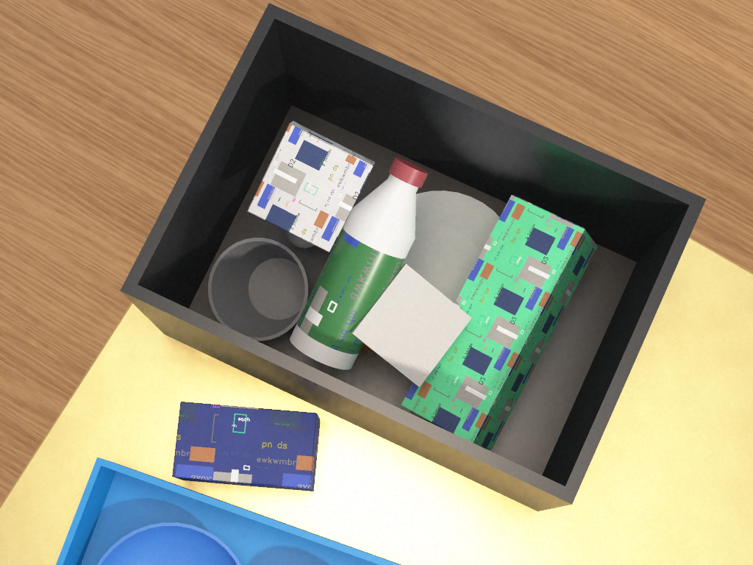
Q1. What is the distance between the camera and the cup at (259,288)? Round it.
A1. 125 cm

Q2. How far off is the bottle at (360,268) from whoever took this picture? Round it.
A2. 109 cm

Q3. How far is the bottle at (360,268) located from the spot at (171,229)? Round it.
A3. 15 cm

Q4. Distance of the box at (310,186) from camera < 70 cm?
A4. no

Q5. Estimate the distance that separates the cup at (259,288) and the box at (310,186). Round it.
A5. 18 cm

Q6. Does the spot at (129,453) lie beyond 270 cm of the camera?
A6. no

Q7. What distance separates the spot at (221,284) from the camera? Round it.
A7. 120 cm

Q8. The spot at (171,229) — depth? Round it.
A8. 106 cm

